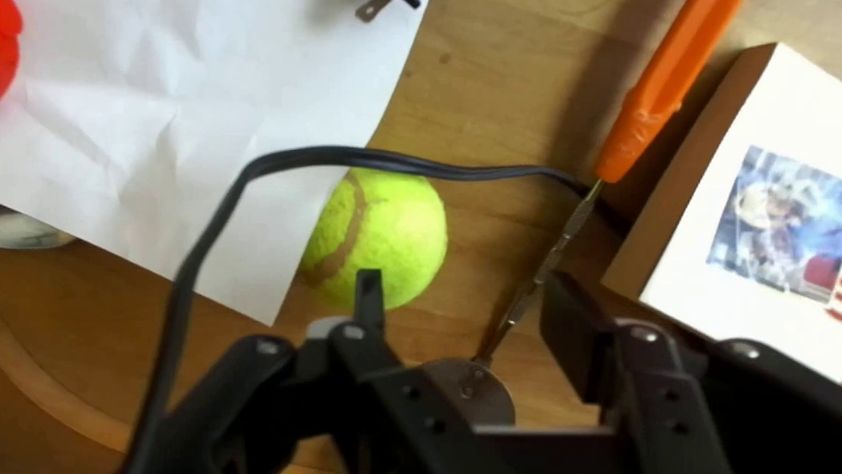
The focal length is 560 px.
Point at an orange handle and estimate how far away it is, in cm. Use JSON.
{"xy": [674, 73], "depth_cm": 20.6}
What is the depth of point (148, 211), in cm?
22.4
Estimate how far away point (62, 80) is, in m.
0.229
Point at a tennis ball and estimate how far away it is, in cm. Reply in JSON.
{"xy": [393, 234], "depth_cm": 19.7}
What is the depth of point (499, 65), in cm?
22.1
